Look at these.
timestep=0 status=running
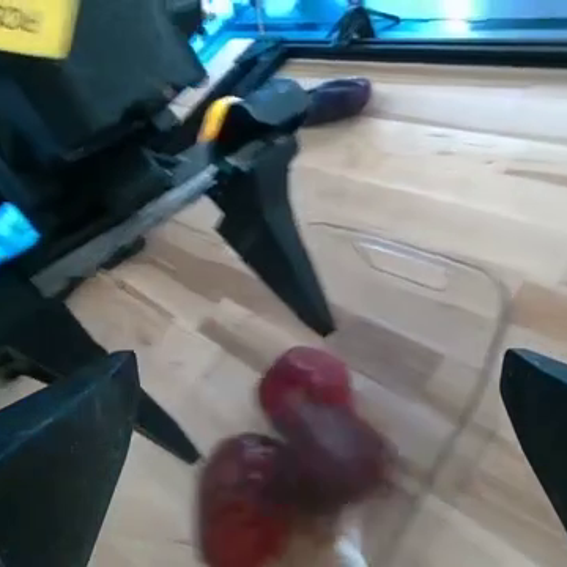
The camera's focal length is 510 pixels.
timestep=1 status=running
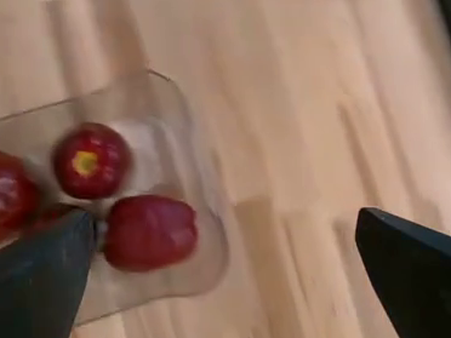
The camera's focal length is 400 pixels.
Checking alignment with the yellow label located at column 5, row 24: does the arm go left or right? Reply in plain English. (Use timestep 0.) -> left
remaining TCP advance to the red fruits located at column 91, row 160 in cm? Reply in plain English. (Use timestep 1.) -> 18.8 cm ahead.
